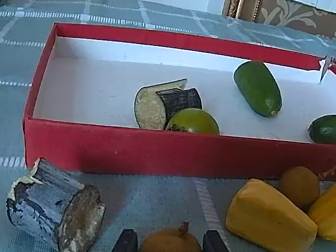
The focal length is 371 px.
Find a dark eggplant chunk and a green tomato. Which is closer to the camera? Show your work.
Dark eggplant chunk: pixel (55, 210), depth ≈ 14.3 cm
Green tomato: pixel (192, 122), depth ≈ 22.0 cm
Comparison: 14.3 < 22.0
Answer: dark eggplant chunk
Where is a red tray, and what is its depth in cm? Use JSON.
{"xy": [223, 155], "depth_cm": 21.8}
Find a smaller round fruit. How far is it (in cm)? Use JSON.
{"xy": [301, 186], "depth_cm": 21.1}
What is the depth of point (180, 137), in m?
0.204
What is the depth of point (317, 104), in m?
0.366
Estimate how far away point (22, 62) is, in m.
0.325
